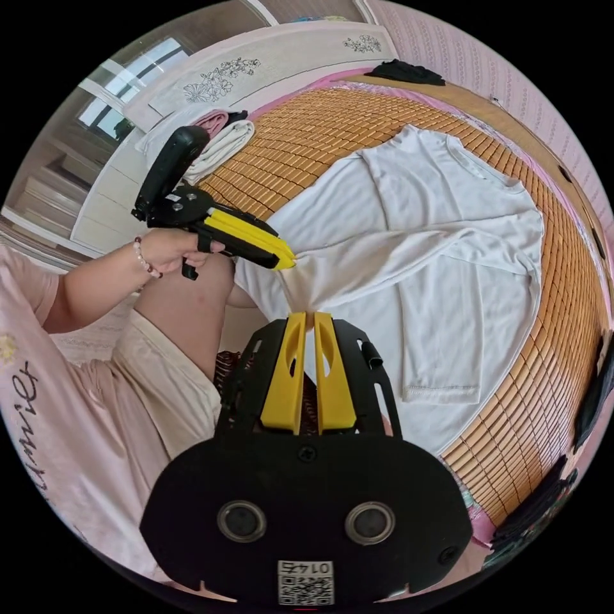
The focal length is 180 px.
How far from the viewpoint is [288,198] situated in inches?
11.00

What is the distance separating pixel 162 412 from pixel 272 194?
1.382 feet

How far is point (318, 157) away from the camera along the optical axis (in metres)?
0.285

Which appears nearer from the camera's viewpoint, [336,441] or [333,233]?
[336,441]

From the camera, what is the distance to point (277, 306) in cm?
24.1

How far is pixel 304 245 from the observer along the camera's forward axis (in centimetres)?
24.2

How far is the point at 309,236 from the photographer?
24.2 cm

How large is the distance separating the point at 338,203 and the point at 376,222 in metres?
0.067

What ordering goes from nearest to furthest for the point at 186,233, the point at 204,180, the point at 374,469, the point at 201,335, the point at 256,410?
the point at 374,469 < the point at 256,410 < the point at 186,233 < the point at 201,335 < the point at 204,180

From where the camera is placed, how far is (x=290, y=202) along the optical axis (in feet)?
0.869

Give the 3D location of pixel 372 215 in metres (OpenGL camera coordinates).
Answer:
(0.090, 0.139, -0.222)

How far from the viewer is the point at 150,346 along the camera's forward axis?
227mm

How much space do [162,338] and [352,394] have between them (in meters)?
0.317

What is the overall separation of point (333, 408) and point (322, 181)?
12.74 inches

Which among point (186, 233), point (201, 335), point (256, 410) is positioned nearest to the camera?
point (256, 410)

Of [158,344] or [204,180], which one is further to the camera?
[204,180]

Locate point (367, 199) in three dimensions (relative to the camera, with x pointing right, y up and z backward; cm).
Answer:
(8.8, 17.0, -22.9)

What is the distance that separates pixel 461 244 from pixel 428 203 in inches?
3.16

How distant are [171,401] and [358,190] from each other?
446 millimetres

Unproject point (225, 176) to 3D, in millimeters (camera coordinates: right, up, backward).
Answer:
(-230, 380, -379)

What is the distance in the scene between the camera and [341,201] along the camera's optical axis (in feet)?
0.784

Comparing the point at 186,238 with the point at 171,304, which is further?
the point at 171,304

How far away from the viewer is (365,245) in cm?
21.3
